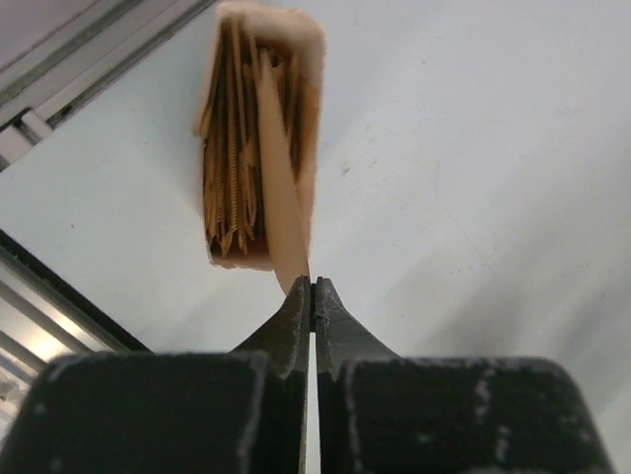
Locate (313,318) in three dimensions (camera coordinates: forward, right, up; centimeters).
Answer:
(10.4, -0.2, -2.1)

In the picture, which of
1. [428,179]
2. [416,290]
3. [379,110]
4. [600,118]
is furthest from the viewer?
[600,118]

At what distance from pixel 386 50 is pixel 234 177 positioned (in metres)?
0.22

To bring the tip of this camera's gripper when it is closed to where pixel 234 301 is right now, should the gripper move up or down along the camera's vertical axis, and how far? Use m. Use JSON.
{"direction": "down", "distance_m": 0.039}

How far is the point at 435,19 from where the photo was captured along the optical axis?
35.5cm

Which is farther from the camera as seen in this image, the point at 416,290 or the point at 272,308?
the point at 416,290

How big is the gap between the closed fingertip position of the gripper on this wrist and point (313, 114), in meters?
0.10

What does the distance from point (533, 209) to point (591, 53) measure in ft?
0.59

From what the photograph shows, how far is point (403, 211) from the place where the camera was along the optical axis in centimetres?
38.8

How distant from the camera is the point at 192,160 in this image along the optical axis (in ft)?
1.03

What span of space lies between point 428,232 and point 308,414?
0.35 m

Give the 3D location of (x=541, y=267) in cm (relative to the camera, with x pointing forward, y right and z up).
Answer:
(47.0, 27.4, -3.3)

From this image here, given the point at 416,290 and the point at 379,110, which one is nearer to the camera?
the point at 379,110

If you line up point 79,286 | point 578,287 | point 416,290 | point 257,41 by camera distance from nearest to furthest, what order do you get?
point 257,41, point 79,286, point 416,290, point 578,287

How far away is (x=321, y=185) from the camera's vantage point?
354 mm

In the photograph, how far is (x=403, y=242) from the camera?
1.301 ft

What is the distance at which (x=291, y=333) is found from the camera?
91mm

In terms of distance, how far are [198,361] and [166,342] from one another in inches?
13.36

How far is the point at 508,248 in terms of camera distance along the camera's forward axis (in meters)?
0.45

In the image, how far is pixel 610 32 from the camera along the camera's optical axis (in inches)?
16.70

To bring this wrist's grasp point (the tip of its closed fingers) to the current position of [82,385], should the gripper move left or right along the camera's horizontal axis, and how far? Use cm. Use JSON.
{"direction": "left", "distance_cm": 1.9}

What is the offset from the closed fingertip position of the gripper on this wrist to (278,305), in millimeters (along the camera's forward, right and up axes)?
(217, -36, -45)

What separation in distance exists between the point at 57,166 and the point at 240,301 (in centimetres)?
17.9

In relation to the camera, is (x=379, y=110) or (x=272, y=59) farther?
(x=379, y=110)

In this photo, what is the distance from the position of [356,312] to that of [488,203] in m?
0.19

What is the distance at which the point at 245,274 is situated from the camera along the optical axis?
13.75 inches

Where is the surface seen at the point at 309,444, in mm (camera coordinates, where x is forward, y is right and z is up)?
(89, -2, -47)
